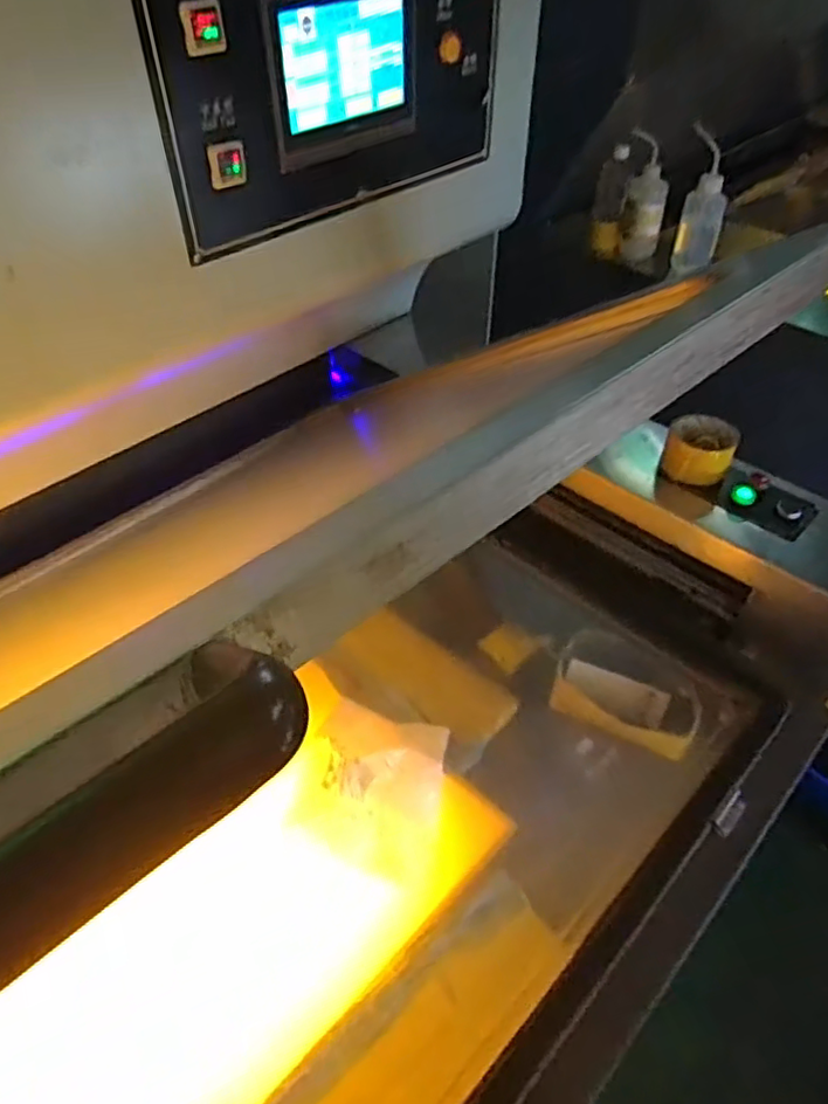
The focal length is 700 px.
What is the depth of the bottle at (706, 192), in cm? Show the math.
Opposite edges: (702, 124), (676, 276)
Real span ≈ 26.9 cm
Span in the image = √((702 − 676)² + (276 − 124)²) = 154 px
Depth = focal length × real span ÷ span in the image = 700 × 26.9 ÷ 154 = 122.3 cm
